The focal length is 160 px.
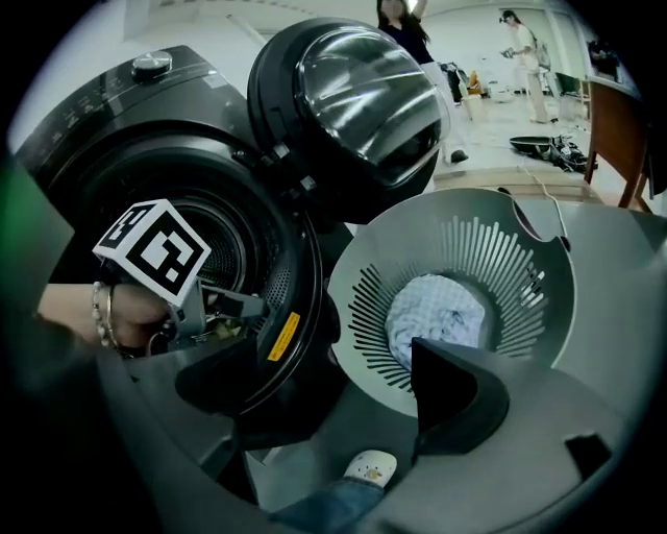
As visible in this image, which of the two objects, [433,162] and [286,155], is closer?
[286,155]

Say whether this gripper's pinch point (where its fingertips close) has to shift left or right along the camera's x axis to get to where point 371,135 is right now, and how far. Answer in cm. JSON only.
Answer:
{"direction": "right", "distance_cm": 6.6}

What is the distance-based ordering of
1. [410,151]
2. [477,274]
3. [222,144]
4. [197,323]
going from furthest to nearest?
[477,274], [410,151], [222,144], [197,323]

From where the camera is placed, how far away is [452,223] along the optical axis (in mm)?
275

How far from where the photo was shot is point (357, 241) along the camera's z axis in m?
0.305

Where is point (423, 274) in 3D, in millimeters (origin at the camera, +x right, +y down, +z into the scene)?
(261, 32, 423)

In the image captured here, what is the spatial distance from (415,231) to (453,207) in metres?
0.095

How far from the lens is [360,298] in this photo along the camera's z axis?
33.2cm

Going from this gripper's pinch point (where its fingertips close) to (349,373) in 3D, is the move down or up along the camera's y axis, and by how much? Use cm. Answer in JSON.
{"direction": "down", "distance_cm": 8.1}

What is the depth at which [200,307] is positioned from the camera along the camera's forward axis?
0.117m

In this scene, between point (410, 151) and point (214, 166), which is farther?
point (410, 151)

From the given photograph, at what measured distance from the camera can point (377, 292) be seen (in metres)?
0.382

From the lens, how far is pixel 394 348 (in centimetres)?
32.6

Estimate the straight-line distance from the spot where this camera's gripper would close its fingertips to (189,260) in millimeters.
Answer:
135

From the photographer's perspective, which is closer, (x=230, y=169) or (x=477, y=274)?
(x=230, y=169)

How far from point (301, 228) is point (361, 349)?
251 mm

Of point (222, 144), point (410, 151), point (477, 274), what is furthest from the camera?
point (477, 274)

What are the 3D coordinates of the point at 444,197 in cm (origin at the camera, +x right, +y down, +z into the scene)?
(20.2, -12.2, 24.2)

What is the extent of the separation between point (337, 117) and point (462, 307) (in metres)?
0.452

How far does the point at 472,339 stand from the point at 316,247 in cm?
40.9

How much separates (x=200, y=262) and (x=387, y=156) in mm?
295

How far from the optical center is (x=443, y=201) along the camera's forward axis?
0.818 feet

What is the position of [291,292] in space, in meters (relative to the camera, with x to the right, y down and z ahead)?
(-0.085, 0.057, 0.301)

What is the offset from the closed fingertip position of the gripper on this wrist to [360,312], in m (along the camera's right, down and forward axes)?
(0.061, 0.049, 0.214)

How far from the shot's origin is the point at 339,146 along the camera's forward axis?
0.191 m

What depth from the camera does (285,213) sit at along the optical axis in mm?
272

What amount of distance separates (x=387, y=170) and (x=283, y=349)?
37.7cm
